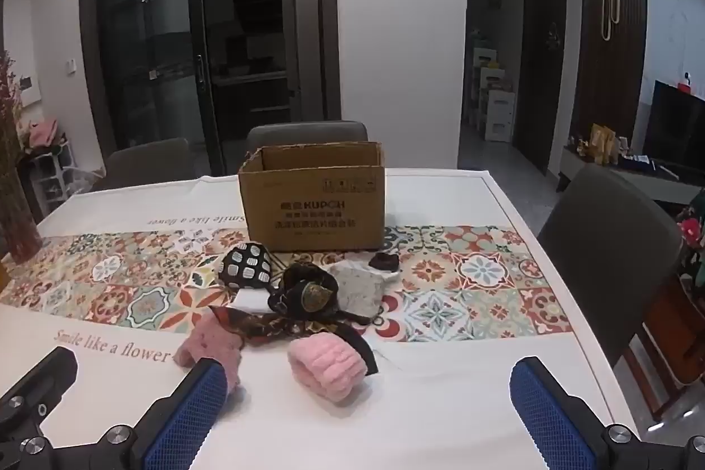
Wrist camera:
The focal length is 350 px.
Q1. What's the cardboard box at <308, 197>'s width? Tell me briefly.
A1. Width-wise, the cardboard box at <308, 197> comes in at 22.9 centimetres.

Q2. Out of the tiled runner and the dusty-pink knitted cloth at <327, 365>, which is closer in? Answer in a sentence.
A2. Between the tiled runner and the dusty-pink knitted cloth at <327, 365>, the one more in the foreground is the dusty-pink knitted cloth.

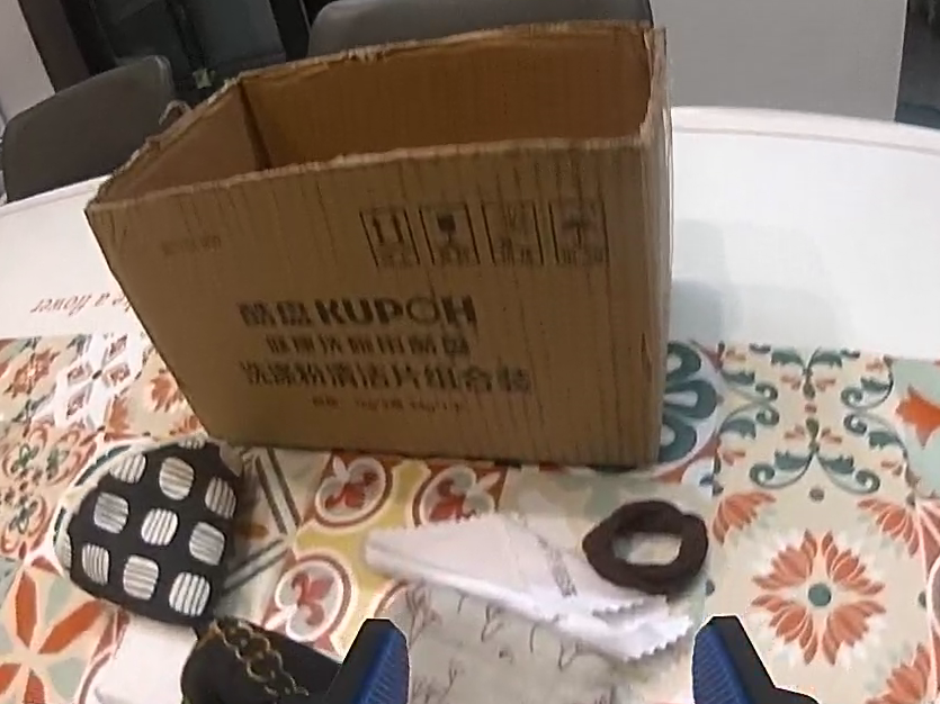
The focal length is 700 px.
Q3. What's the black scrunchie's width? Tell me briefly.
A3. Width-wise, the black scrunchie comes in at 4.3 centimetres.

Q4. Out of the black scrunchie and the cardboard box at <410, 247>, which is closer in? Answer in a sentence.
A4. Between the black scrunchie and the cardboard box at <410, 247>, the one more in the foreground is the cardboard box.

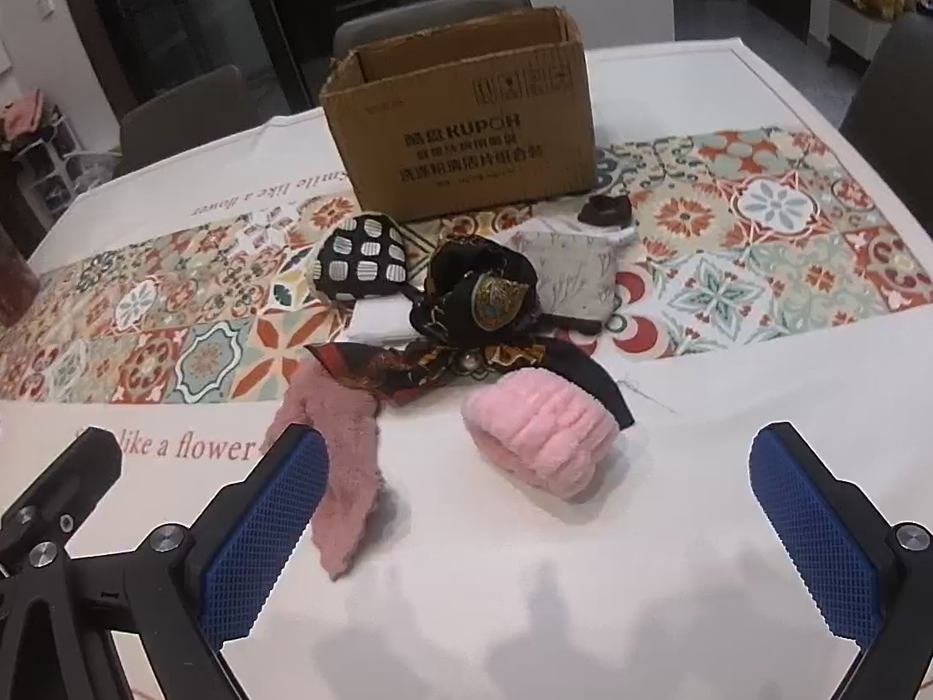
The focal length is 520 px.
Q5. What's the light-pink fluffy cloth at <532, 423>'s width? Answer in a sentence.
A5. Width-wise, the light-pink fluffy cloth at <532, 423> comes in at 7.8 centimetres.

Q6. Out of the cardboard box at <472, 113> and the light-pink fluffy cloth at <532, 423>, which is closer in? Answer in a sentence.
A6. Between the cardboard box at <472, 113> and the light-pink fluffy cloth at <532, 423>, the one more in the foreground is the light-pink fluffy cloth.

